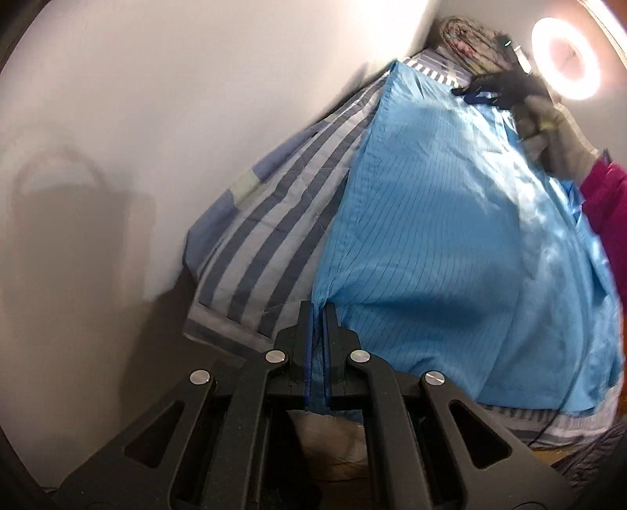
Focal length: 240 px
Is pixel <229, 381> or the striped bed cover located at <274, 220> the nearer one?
pixel <229, 381>
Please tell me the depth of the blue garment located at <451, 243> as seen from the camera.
6.8 in
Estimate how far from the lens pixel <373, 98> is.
11.4 in
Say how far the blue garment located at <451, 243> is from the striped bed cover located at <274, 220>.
5.5 in
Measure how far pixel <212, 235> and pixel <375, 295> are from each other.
4.8 in
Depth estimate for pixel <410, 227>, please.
6.9 in
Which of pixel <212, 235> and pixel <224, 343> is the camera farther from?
pixel <212, 235>
